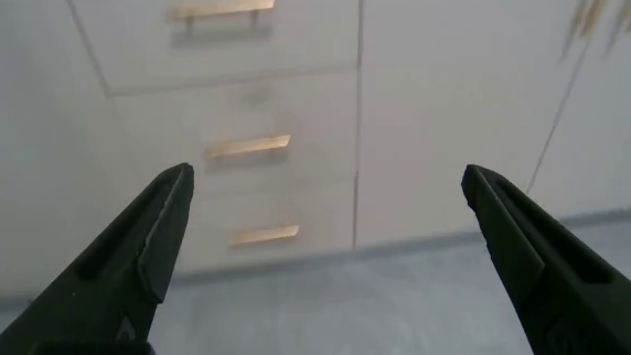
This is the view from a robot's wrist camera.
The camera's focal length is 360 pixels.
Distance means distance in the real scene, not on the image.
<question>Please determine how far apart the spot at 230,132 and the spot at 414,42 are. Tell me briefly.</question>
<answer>Around 14.0 in.</answer>
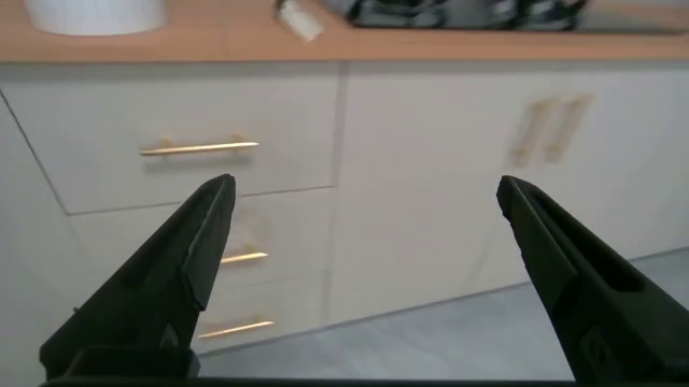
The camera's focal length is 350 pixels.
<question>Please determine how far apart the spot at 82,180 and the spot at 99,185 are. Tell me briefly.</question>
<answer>Around 0.8 in.</answer>
